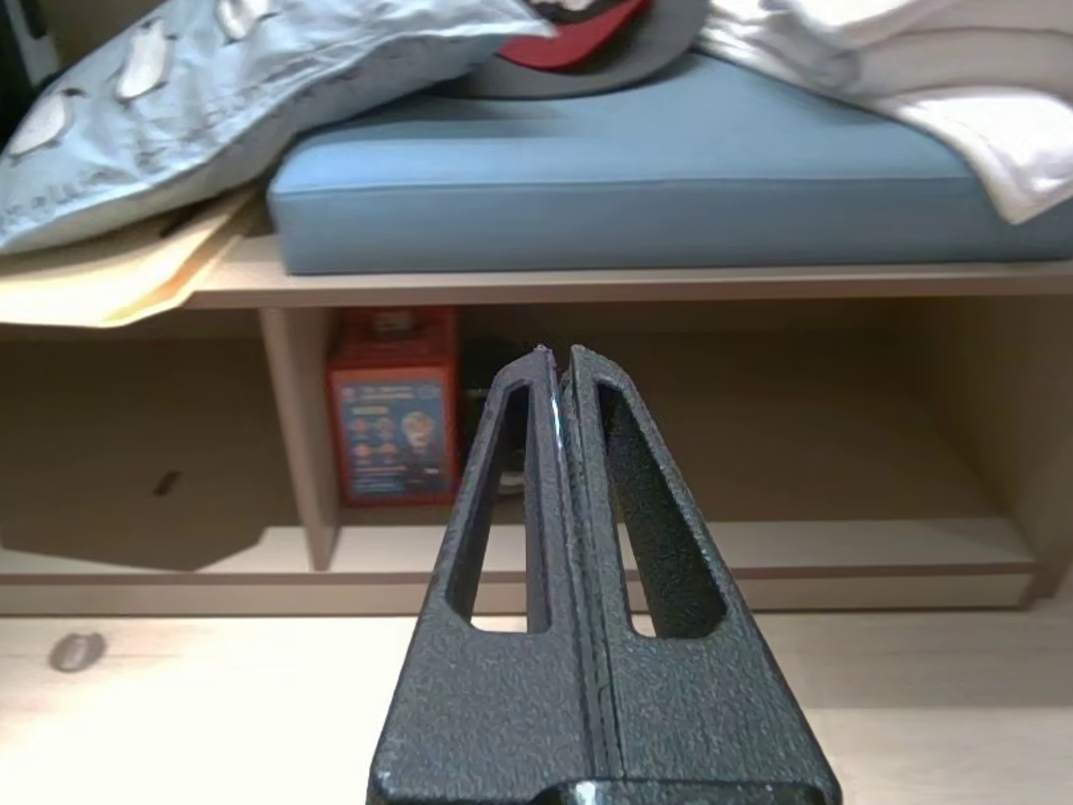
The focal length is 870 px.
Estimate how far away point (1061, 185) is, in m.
0.696
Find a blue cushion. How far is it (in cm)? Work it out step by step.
Pixel: (708, 168)
Endpoints: (280, 169), (958, 156)
Size in pixels = √((958 - 280)² + (169 - 156)²) = 678 px
Actual size ≈ 57.1 cm
Distance = focal length · actual size / size in pixels = 870 · 57.1 / 678 = 73.3 cm
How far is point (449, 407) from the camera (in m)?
0.954
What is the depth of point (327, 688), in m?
0.916
